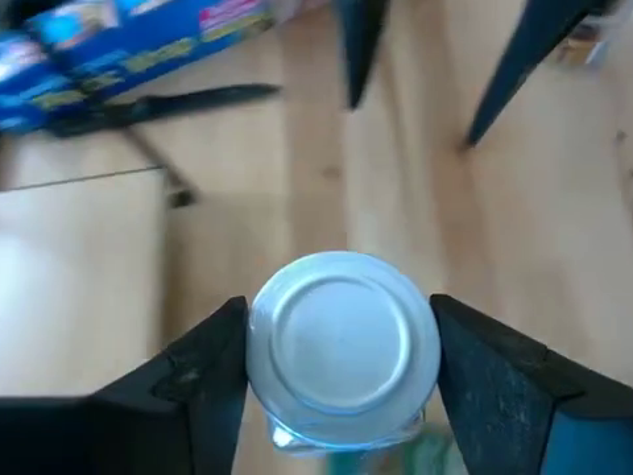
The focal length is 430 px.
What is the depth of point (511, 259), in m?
0.265
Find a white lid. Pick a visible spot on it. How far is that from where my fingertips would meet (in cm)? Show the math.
Where the fingertips would meet: pixel (336, 315), depth ≈ 11.0 cm
White lid: pixel (342, 337), depth ≈ 9.4 cm
Ahead = object depth − fingertip depth = 9.4 − 11.0 = -1.6 cm
Right of the fingertips ≈ 0.0 cm
Down from the fingertips ≈ 0.2 cm
Distance = √(ahead² + right² + down²) = √((-1.6)² + 0.0² + 0.2²) = 1.6 cm
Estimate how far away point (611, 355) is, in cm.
23.6
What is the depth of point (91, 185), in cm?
29.6
